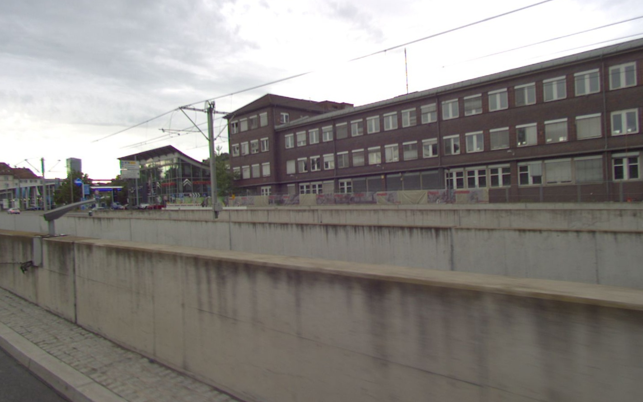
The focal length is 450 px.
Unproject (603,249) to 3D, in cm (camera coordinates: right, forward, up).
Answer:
(611, 977, -102)

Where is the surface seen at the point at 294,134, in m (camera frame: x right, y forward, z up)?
(-3.93, 66.90, 9.52)

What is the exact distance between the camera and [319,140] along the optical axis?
6336cm

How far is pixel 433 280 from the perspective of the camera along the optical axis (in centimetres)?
1253

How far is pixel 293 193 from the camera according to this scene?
223ft

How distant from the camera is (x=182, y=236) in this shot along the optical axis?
870 inches

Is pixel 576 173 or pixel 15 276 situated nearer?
pixel 15 276

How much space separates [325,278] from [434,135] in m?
38.7

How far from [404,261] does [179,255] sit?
13.2 m

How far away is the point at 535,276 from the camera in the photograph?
10717mm

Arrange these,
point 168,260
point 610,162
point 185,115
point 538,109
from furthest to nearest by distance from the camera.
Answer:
1. point 538,109
2. point 610,162
3. point 185,115
4. point 168,260

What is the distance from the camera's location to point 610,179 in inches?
1520

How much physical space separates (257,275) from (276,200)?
153ft

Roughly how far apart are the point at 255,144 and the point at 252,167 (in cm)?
355

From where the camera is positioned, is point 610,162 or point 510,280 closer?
point 510,280

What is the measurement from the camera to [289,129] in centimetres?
6697

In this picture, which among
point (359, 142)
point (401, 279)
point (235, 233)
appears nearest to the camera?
point (401, 279)

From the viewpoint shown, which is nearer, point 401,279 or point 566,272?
point 566,272

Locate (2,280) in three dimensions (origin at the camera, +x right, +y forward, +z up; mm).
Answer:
(-5417, 7665, -1305)

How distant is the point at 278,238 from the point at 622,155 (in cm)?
3475

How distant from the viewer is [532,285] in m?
10.8

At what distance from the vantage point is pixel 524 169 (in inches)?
2006

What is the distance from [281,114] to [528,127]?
126 feet
